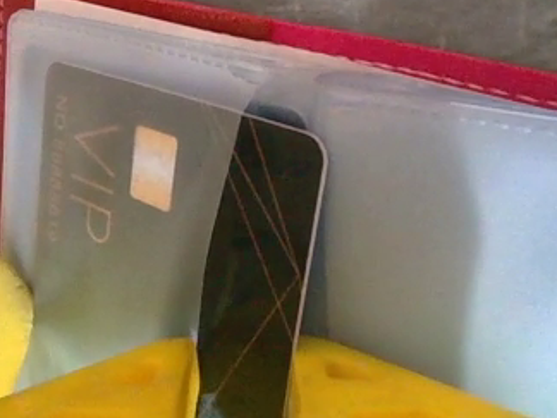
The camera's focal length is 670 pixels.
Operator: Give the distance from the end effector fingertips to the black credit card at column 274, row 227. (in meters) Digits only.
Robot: 0.023
